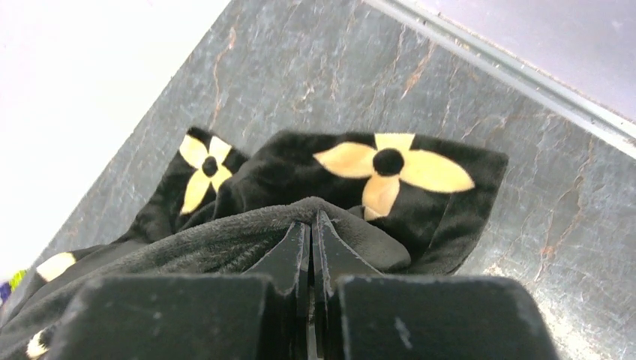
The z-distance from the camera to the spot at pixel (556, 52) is 27.9 cm.
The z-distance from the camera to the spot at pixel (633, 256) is 25.3 cm.
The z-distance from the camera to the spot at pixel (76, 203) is 56.8 cm.
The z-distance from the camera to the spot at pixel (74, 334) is 3.1 cm.
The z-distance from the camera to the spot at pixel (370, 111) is 36.8 cm.
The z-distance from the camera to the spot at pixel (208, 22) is 51.1 cm.
